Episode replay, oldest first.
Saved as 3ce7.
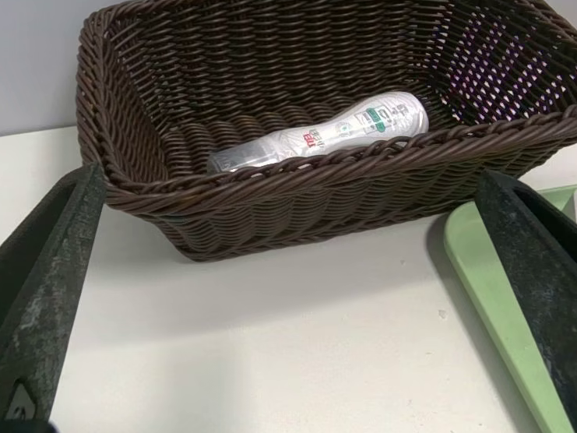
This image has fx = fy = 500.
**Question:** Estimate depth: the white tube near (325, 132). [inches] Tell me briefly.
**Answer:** Estimated at 12.9 in.

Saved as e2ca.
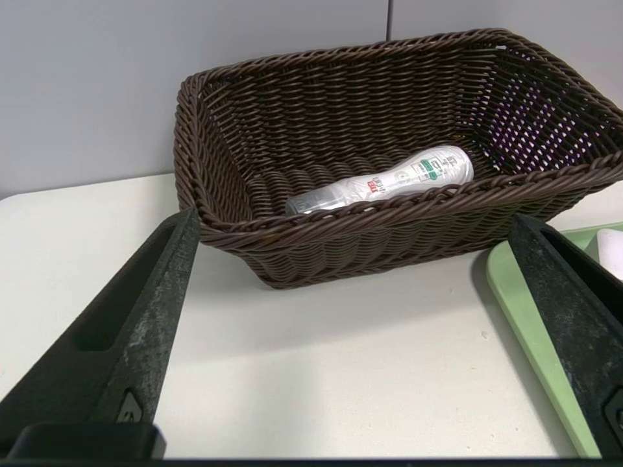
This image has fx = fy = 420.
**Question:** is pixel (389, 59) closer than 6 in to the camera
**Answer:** no

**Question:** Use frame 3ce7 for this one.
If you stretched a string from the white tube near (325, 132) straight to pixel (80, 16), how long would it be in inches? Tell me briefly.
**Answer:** Just about 7.8 in.

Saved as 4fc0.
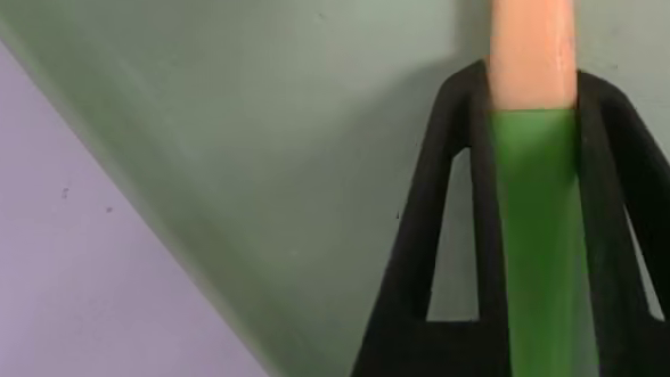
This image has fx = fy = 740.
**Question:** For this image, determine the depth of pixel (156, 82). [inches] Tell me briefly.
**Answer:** 5.2 in or so.

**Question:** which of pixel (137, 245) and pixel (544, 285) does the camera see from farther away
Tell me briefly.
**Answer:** That would be pixel (137, 245).

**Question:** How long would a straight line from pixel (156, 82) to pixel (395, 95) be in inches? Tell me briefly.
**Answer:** Straight line: 1.6 in.

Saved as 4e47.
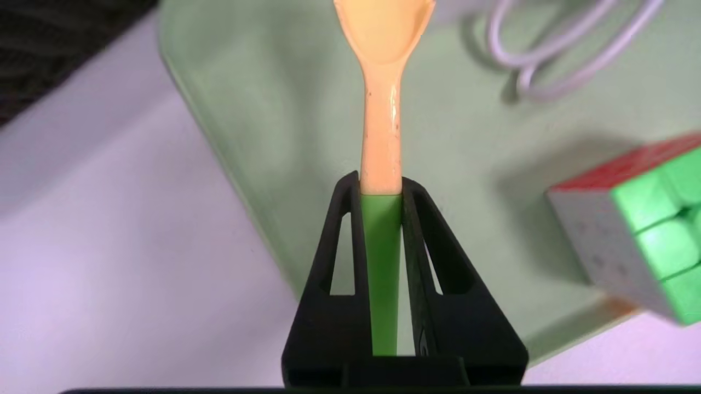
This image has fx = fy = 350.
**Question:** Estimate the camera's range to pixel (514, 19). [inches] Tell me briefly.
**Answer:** The camera is 7.1 in from pixel (514, 19).

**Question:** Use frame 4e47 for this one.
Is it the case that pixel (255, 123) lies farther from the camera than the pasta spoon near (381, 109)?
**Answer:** yes

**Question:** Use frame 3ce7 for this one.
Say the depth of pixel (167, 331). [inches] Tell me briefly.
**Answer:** Close to 11.5 in.

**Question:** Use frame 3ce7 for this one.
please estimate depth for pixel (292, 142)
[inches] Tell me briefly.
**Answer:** Close to 12.6 in.

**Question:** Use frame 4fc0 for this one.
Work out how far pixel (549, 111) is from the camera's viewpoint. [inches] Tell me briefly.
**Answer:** That's 4.3 in.

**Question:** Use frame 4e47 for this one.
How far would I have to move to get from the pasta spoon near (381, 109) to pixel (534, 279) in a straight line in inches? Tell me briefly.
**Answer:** That's roughly 5.2 in.

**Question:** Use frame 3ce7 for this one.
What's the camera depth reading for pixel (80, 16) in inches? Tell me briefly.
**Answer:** About 13.7 in from the camera.

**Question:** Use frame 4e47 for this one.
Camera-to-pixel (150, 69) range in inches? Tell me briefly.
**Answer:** Maybe 8.2 in.

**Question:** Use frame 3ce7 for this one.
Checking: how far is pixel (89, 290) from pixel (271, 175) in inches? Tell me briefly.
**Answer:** Close to 6.0 in.

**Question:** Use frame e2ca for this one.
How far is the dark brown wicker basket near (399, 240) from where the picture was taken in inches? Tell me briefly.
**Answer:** Its depth is about 11.2 in.

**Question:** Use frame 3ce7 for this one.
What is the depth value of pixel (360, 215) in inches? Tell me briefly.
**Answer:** Roughly 12.6 in.

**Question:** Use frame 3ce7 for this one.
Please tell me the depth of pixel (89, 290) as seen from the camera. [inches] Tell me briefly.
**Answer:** Looks like 12.2 in.

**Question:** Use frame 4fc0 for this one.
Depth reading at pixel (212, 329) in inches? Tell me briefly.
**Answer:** 5.6 in.

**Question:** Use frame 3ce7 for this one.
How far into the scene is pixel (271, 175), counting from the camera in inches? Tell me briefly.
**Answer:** Close to 9.4 in.

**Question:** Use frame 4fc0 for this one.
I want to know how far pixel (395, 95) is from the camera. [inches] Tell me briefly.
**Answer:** It's 4.9 in away.

